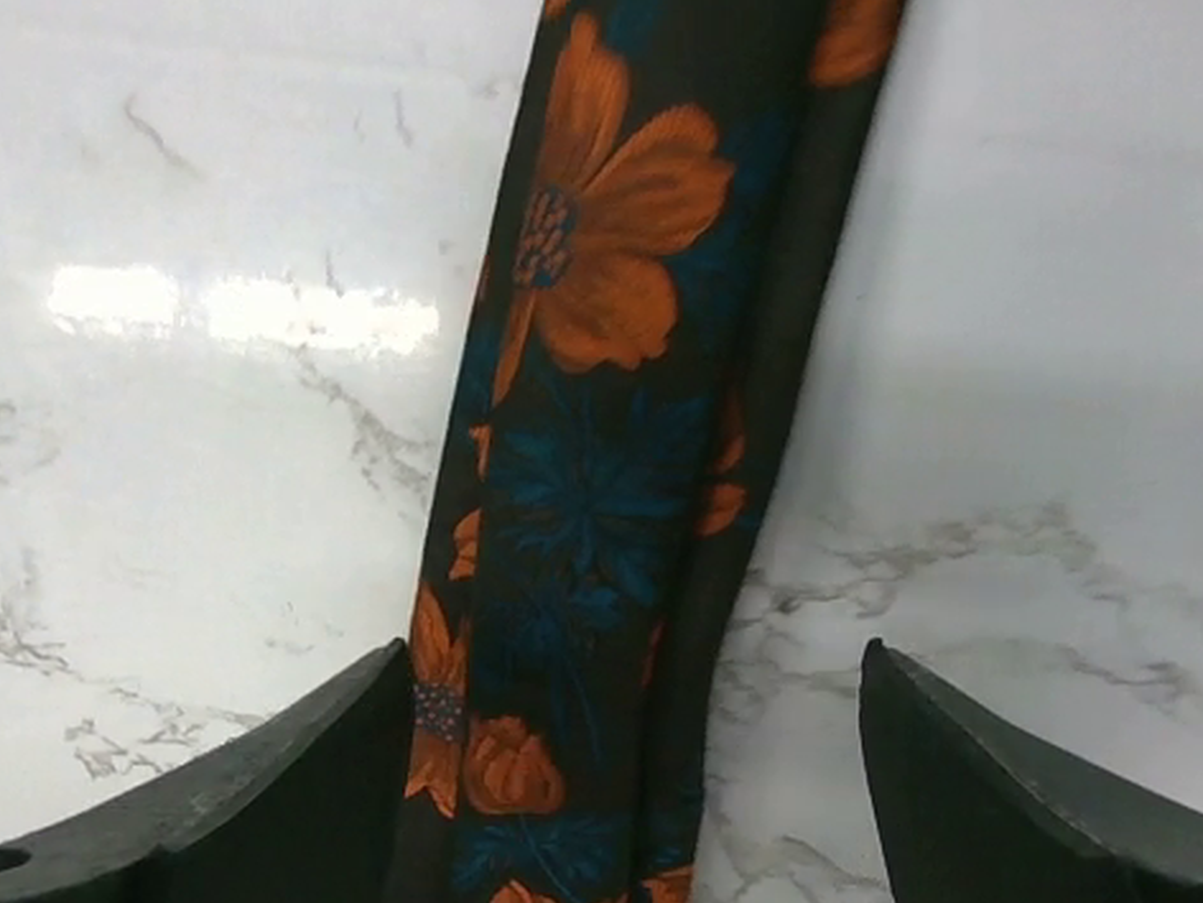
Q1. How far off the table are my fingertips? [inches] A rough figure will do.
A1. 1 inch.

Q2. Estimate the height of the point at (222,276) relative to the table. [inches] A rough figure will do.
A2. 0 inches.

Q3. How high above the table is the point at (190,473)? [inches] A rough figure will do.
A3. 0 inches.

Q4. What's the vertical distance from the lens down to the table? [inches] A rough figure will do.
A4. 6 inches.

